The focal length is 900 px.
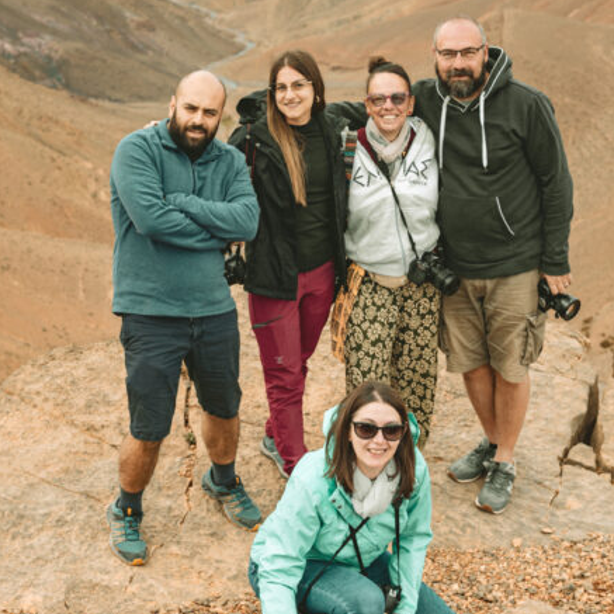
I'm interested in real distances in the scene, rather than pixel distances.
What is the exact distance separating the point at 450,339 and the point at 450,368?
13 centimetres

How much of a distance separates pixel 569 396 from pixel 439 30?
2.58 meters

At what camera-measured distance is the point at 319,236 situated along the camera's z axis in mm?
3471

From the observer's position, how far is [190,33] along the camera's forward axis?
30.9 m

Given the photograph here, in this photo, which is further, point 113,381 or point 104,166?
point 104,166

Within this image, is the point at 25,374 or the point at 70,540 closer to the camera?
the point at 70,540

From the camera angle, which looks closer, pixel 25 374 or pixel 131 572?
pixel 131 572

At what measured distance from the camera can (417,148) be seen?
3350mm

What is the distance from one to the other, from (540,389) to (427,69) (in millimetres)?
14558

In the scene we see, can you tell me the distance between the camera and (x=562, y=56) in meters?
14.9

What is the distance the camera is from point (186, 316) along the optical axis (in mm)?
3232

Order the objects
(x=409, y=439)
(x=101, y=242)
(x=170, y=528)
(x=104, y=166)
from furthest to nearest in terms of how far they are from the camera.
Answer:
(x=104, y=166)
(x=101, y=242)
(x=170, y=528)
(x=409, y=439)

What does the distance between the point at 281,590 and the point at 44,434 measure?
2459mm

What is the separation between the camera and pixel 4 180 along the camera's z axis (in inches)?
451

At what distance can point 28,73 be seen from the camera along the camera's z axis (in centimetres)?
2173

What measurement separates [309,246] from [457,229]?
1.87 feet

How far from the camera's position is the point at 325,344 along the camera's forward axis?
19.2ft

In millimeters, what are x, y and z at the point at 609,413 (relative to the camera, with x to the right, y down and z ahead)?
(1656, 585, 4905)

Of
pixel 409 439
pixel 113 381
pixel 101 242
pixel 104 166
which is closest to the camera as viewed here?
pixel 409 439

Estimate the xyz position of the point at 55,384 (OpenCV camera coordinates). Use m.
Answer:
(-1.47, 0.45, 5.28)

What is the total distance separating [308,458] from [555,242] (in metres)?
1.38

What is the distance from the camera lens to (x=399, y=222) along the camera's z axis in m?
3.39

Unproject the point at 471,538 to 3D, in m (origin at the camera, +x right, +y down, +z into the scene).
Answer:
(0.70, 0.99, 3.83)
